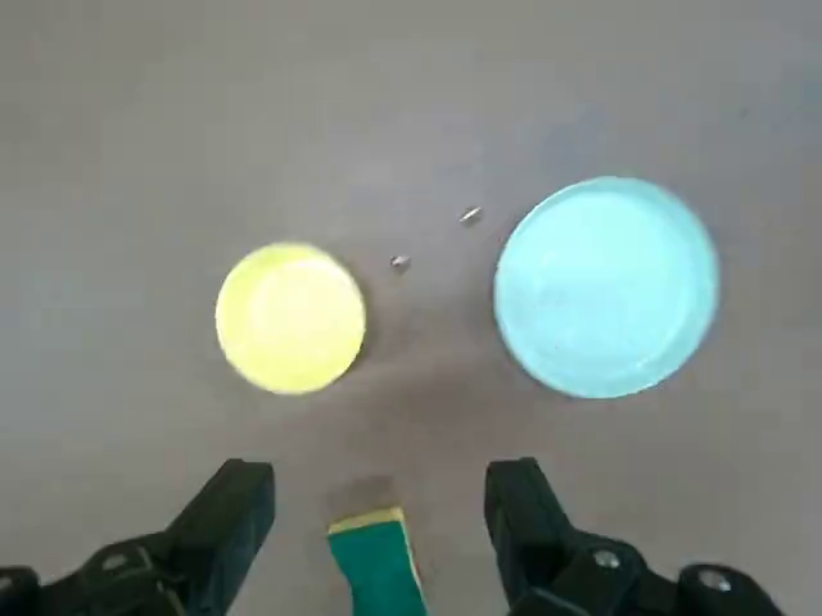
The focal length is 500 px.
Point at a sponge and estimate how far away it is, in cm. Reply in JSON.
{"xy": [379, 565], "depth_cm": 44.1}
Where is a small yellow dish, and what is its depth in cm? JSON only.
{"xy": [289, 317], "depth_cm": 43.1}
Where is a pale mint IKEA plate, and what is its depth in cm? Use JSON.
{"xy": [606, 285], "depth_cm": 42.8}
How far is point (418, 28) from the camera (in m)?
0.405
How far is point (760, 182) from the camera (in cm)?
41.7
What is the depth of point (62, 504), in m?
0.467
